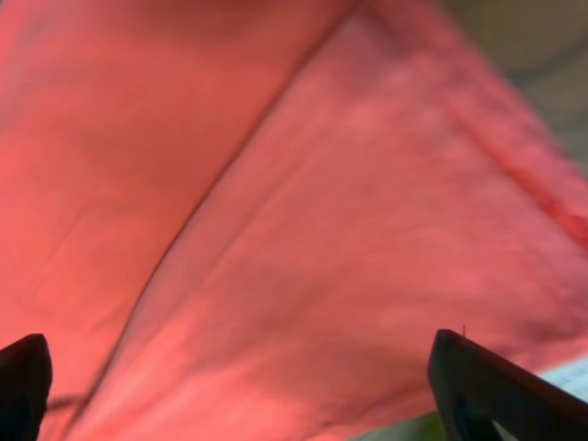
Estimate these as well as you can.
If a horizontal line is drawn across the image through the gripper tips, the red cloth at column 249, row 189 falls above it.
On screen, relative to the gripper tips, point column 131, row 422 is lower.
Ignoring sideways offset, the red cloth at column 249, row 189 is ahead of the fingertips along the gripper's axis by 5.1 in.
